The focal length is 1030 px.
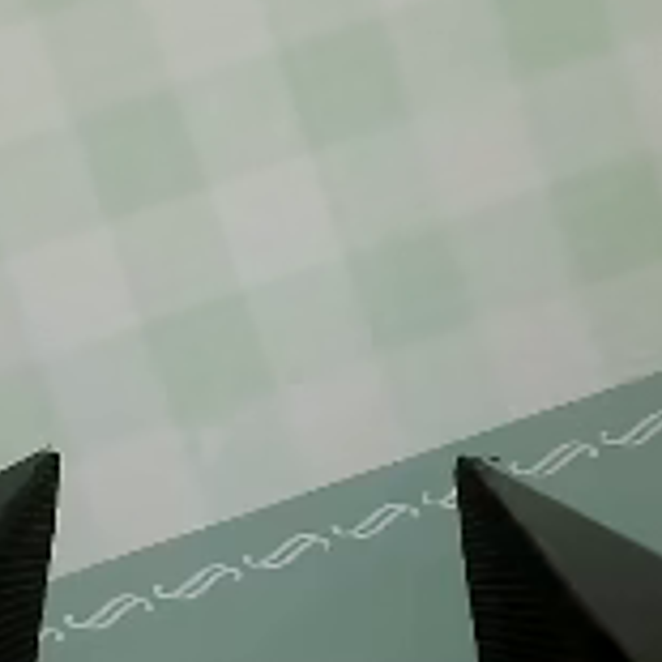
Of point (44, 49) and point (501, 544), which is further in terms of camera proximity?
point (44, 49)

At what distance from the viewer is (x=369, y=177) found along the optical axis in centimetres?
37.0

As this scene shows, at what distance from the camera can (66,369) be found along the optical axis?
36.5 cm

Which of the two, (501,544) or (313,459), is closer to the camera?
(501,544)

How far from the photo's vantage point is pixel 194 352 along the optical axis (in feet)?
1.21

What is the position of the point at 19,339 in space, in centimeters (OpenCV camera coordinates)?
(-11.2, 0.3, 36.3)

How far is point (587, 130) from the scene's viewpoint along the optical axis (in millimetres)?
376

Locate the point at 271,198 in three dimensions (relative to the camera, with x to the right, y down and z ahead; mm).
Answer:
(-21, -48, 368)

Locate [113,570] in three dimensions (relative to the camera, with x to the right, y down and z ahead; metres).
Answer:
(-0.079, 0.087, 0.369)

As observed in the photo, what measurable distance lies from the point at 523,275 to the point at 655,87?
0.08 metres

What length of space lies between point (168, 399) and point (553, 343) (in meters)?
0.14

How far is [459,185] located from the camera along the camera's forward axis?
0.37 m

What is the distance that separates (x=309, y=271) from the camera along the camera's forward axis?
0.37 meters

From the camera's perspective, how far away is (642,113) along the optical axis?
0.38 meters

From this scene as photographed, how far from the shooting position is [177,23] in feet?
1.19

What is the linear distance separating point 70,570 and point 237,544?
0.06 meters

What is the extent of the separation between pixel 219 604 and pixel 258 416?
7.1cm

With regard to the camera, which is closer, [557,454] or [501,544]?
[501,544]

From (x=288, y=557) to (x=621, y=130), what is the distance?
0.20 meters

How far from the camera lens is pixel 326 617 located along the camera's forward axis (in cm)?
37.7

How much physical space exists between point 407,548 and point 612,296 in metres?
0.12
